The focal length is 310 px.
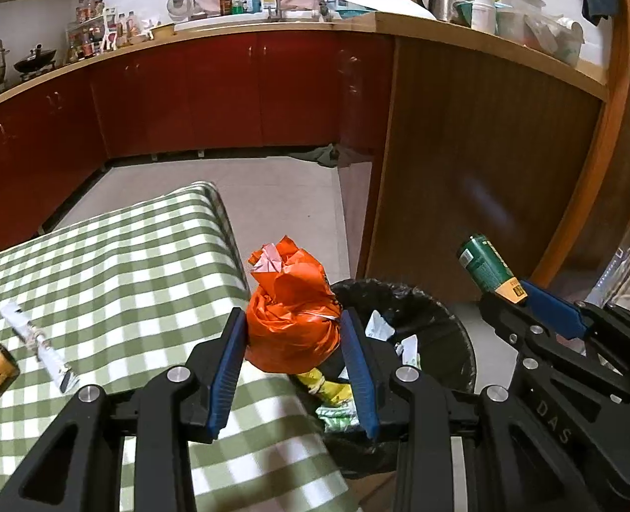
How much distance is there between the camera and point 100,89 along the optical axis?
1.27 m

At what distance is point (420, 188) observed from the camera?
0.60 metres

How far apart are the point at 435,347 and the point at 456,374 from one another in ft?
0.16

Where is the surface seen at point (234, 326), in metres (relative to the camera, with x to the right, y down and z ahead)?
(-0.028, 0.025, 0.102)

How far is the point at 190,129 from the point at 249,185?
0.55 metres

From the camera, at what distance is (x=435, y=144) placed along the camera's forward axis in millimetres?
531

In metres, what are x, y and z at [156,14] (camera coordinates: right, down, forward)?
(-1.051, -1.632, 1.378)

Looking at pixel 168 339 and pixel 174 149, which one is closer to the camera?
pixel 168 339

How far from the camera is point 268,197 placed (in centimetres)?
138.6

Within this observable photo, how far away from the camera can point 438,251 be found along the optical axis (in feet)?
2.37

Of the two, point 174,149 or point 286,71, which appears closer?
point 286,71

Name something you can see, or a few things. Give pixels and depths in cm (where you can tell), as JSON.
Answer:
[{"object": "white wrapper", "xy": [36, 348]}, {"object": "wooden counter panel", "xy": [468, 184], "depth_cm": 59.1}, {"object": "checked table", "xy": [121, 268], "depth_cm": 22.7}, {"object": "black-lined trash bin", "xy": [444, 318], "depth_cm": 34.9}, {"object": "crumpled orange plastic bag", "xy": [290, 313], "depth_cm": 11.1}]

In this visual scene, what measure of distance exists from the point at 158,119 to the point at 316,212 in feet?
3.63

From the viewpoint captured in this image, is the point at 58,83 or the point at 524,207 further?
the point at 58,83

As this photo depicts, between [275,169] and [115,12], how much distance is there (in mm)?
1699

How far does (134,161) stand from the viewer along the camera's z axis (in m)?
1.70

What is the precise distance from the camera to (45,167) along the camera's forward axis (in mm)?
1037

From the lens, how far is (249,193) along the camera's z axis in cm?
140.7
